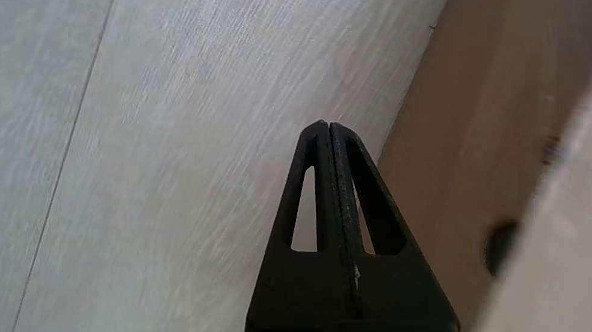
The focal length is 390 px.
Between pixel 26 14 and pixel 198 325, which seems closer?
pixel 26 14

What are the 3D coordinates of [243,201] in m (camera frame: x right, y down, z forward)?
(-0.048, 0.032, 0.358)

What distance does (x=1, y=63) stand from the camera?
28.4 centimetres

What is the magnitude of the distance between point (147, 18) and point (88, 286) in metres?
0.263

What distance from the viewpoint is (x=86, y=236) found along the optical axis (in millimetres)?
356

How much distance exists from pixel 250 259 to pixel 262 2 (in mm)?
237

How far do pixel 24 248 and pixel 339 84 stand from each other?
0.318 meters

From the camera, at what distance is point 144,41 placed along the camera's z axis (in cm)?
28.8

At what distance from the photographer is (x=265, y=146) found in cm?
33.6

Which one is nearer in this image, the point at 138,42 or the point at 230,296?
the point at 138,42

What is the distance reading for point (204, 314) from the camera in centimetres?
41.1

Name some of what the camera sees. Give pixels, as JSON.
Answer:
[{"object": "box wall", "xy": [499, 110]}]

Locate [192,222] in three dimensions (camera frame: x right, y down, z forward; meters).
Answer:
(-0.096, 0.052, 0.362)

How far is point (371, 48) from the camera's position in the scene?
0.307m

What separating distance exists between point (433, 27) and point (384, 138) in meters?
0.100

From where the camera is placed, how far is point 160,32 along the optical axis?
0.938 feet

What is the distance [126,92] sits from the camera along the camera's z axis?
303 millimetres
